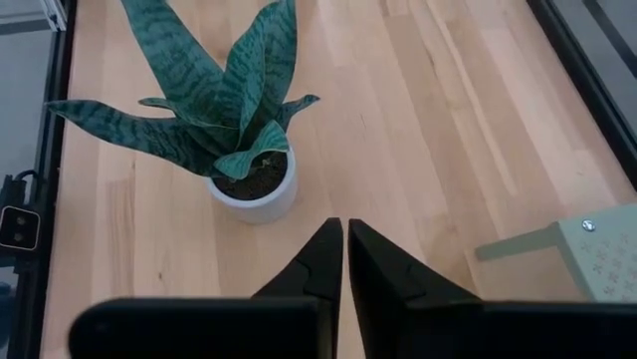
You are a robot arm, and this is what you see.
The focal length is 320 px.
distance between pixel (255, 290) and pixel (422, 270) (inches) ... 12.6
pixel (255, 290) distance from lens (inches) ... 14.1
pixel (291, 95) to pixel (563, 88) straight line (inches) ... 15.4
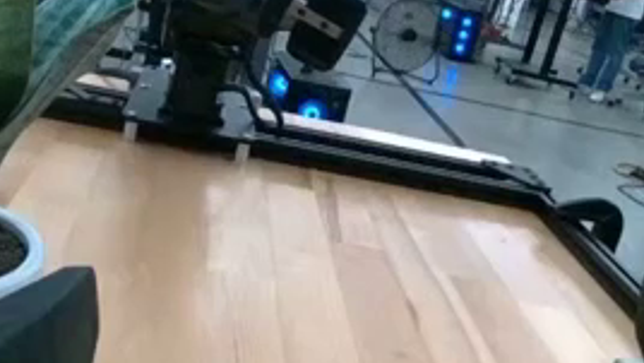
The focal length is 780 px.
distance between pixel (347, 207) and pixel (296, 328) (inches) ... 8.9
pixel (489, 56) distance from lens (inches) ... 223.8
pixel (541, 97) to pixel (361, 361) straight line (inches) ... 212.7
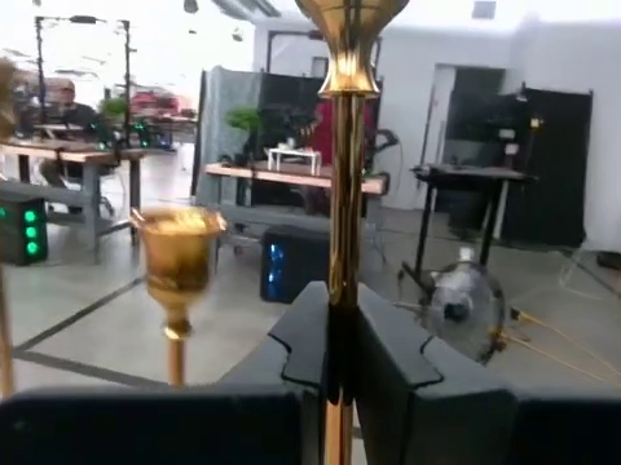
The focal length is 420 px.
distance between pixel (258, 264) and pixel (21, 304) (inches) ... 66.5
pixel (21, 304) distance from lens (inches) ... 96.5
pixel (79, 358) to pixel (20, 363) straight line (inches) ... 9.8
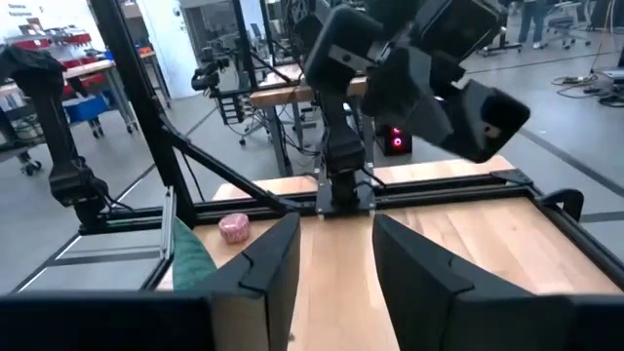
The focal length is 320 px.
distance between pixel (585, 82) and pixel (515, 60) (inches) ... 64.6
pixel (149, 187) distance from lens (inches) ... 116.8
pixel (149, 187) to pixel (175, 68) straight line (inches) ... 117.0
